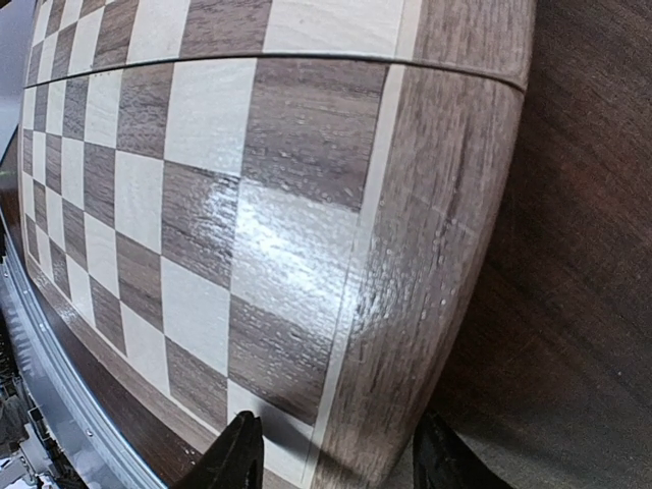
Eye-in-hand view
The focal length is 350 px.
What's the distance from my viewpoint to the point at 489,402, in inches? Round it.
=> It's 3 inches away.
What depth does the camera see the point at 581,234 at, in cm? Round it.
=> Around 7 centimetres.
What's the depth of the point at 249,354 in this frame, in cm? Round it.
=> Around 9 centimetres.
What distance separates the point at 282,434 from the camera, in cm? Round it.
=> Approximately 9 centimetres.
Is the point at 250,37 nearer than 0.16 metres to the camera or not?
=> yes
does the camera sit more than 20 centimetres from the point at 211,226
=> no
